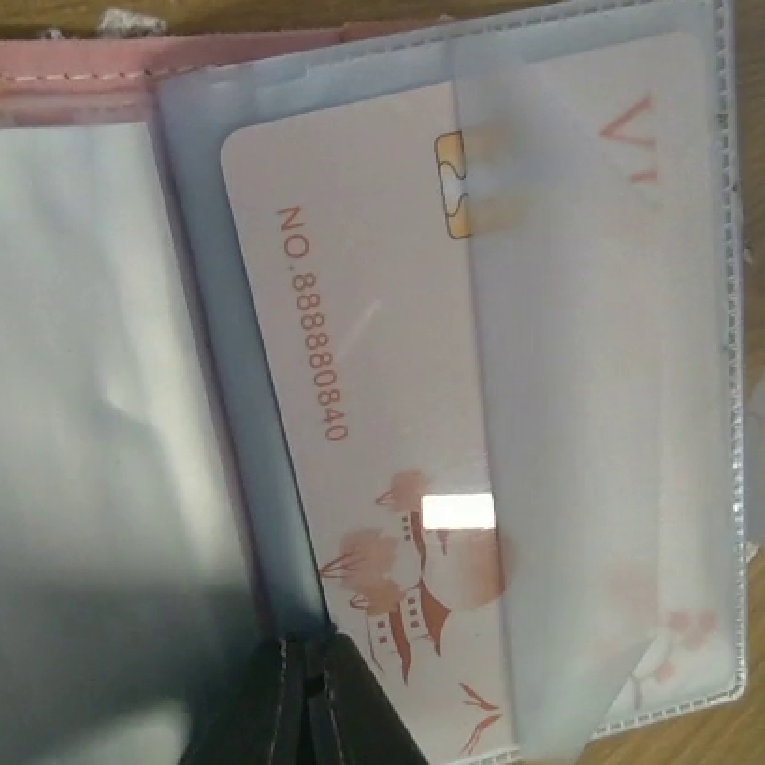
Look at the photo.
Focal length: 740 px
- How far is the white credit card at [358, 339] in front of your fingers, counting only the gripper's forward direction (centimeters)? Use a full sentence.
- Counting only the direction the gripper points, the white credit card at [358, 339] is ahead of the jaw tips by 1.0 cm.
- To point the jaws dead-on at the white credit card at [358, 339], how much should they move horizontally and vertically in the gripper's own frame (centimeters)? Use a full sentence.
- To center the white credit card at [358, 339] on the tool axis, the gripper moves 0.6 cm right and 4.3 cm up.
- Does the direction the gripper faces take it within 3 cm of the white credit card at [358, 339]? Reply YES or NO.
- NO.
